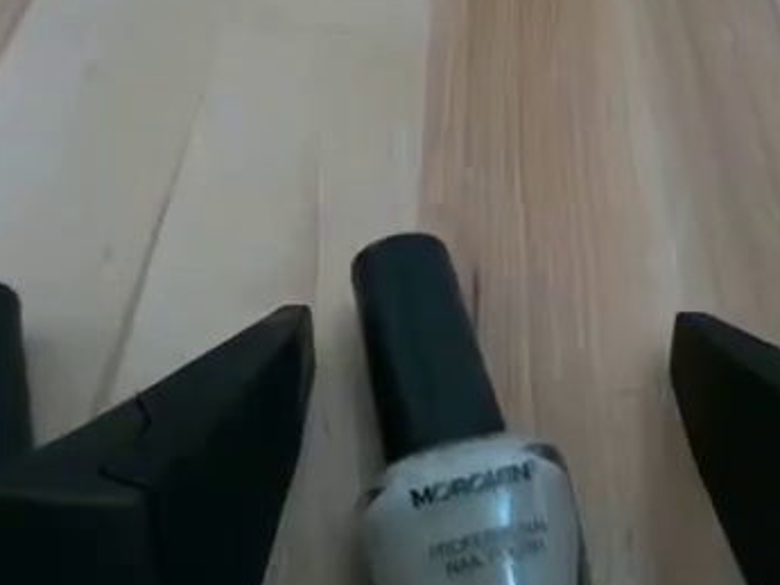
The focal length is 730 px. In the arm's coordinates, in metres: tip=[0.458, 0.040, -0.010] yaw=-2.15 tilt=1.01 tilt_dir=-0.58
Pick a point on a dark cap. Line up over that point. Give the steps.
Dark cap: pixel (435, 400)
Where the gripper would land: (492, 357)
Error right in the picture ≈ -0.008 m
Error up in the picture ≈ -0.014 m
Picture right, in the arm's axes = (cos(yaw), sin(yaw)) = (cos(-2.15), sin(-2.15)) = (-0.547, -0.837)
Picture up, in the arm's axes = (-sin(yaw), cos(yaw)) = (0.837, -0.547)
Move = error right · picture right + error up · picture up = -0.008 · (-0.547, -0.837) + (-0.014) · (0.837, -0.547) = (-0.007, 0.014) m
Goal = tip + move = (0.458, 0.040) + (-0.007, 0.014) = (0.451, 0.054) m
Length of the move = √((-0.007)² + 0.014²) = 0.016 m
Lined up already (within 0.02 m)? 0.016 < 0.02, so yes
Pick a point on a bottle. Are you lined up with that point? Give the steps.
Bottle: pixel (471, 509)
Where the gripper would land: (492, 357)
Error right in the picture ≈ -0.004 m
Error up in the picture ≈ -0.028 m
Picture right, in the arm's axes = (cos(yaw), sin(yaw)) = (cos(-2.15), sin(-2.15)) = (-0.547, -0.837)
Picture up, in the arm's axes = (-sin(yaw), cos(yaw)) = (0.837, -0.547)
Move = error right · picture right + error up · picture up = -0.004 · (-0.547, -0.837) + (-0.028) · (0.837, -0.547) = (-0.021, 0.019) m
Goal = tip + move = (0.458, 0.040) + (-0.021, 0.019) = (0.437, 0.059) m
Length of the move = √((-0.021)² + 0.019²) = 0.028 m
Lined up (within 0.02 m)? 0.028 ≥ 0.02, so no
